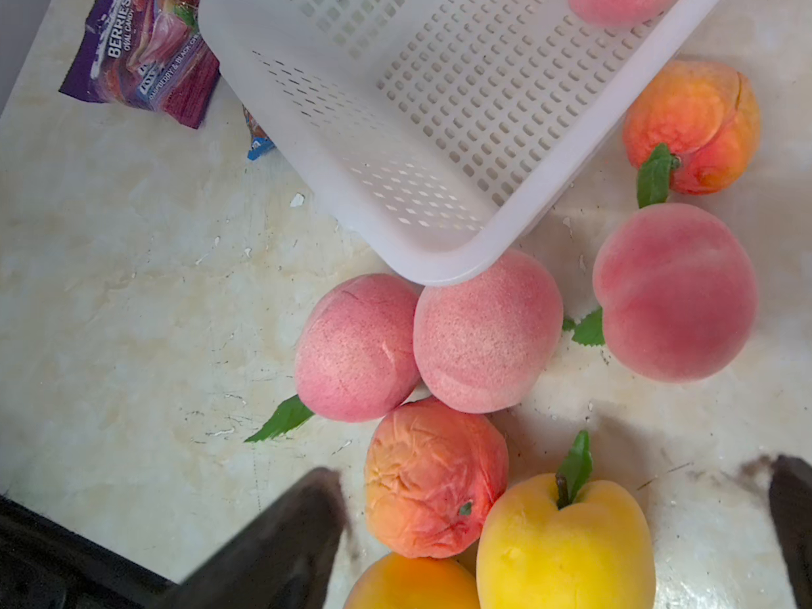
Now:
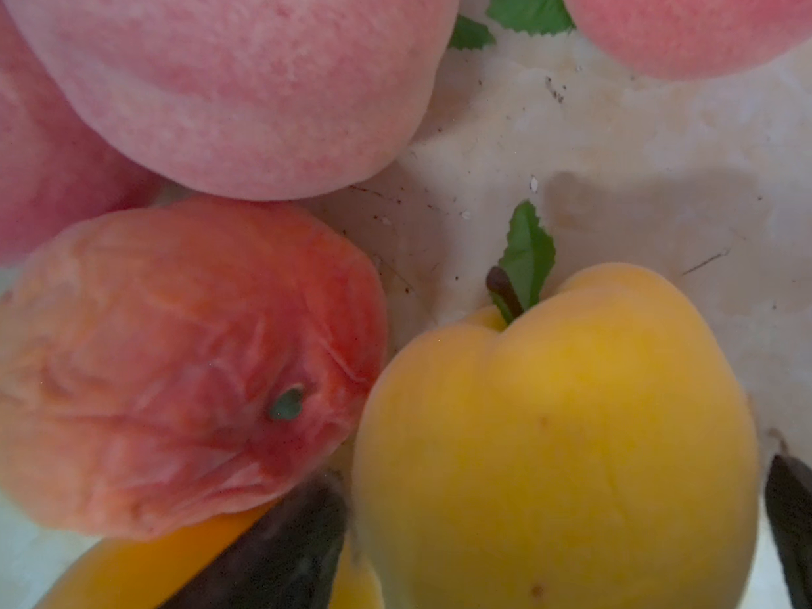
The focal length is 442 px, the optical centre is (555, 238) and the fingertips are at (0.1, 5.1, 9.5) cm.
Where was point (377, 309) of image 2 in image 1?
[505, 466]
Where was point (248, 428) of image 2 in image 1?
[453, 516]
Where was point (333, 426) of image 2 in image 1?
[480, 524]
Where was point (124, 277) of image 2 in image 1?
[424, 444]
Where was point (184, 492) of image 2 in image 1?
[429, 539]
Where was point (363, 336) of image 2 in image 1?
[498, 480]
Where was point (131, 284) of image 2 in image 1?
[426, 447]
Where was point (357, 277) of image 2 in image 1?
[499, 450]
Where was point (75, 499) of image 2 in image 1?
[398, 531]
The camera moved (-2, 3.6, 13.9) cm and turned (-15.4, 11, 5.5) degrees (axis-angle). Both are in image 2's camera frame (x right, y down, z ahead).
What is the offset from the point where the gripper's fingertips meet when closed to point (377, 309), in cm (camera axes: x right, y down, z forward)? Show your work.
Match in image 1: (505, 466)
Lens distortion: small
Corrected for the turn = (505, 466) rotated by (15.4, -11, -5.5) degrees = (441, 343)
Shift in x = 441 − 377 = 64 px
Pixels from centre = 441 − 555 = -114 px
Depth = (focal length × move right − pixels from centre × move ahead) / shift = (442 × (-2) − (-114) × 13.9) / 64 = (-884 − (-1584.6)) / 64 = 700.6 / 64 = 10.9 cm
Right of the camera = (x − centre x) × depth / focal length = (377 − 555) × 10.9 / 442 = -4.4 cm
Down from the camera = (y − centre y) × depth / focal length = (309 − 238) × 10.9 / 442 = 1.8 cm
From the fingertips = (right, down, depth) − fingertips = (-4.4, 1.8, 10.9) − (0.1, 5.1, 9.5) = (-4.5, -3.3, 1.4) cm
Between the fingers? no
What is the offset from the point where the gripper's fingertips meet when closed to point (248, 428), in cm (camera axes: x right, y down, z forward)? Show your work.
Match in image 1: (453, 516)
Lens distortion: small
Corrected for the turn = (453, 516) rotated by (15.4, -11, -5.5) degrees = (398, 393)
Shift in x = 398 − 248 = 150 px
Pixels from centre = 398 − 555 = -157 px
Depth = (focal length × move right − pixels from centre × move ahead) / shift = (442 × (-2) − (-157) × 13.9) / 150 = (-884 − (-2182.3)) / 150 = 1298.3 / 150 = 8.7 cm
Right of the camera ≈ -6.0 cm
Down from the camera ≈ 3.5 cm
From the fingertips = (right, down, depth) − fingertips = (-6.0, 3.5, 8.7) − (0.1, 5.1, 9.5) = (-6.1, -1.6, -0.8) cm
Between the fingers? no
